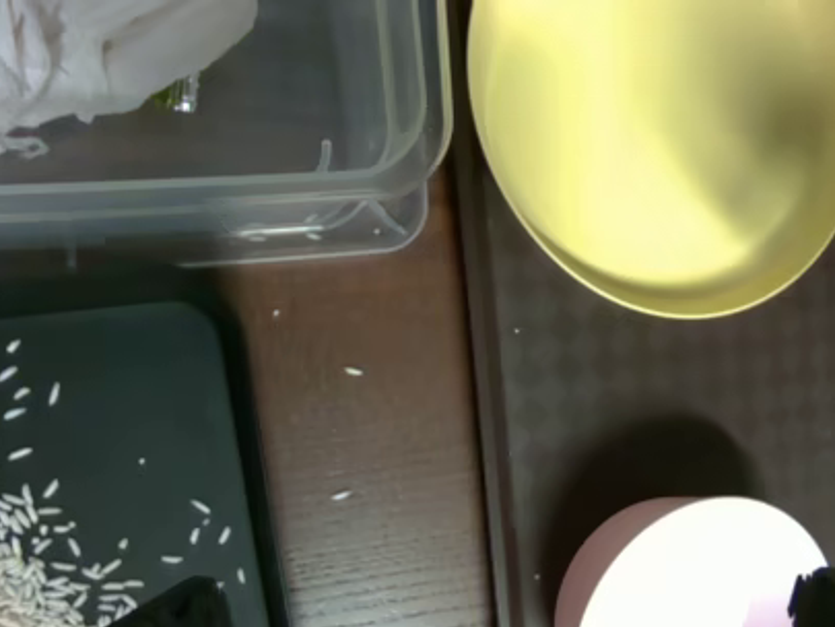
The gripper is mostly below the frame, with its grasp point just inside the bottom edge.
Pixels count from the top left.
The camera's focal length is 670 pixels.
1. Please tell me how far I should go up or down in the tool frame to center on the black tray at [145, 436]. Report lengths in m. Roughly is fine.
down by 0.05
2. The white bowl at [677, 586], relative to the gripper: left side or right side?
right
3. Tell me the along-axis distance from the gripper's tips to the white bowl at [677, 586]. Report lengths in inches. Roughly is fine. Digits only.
6
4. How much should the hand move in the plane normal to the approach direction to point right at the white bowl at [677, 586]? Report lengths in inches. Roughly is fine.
right by 3 / down by 5
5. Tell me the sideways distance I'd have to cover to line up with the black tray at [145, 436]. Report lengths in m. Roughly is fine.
left by 0.12
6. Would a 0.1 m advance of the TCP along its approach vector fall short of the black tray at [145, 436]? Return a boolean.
True
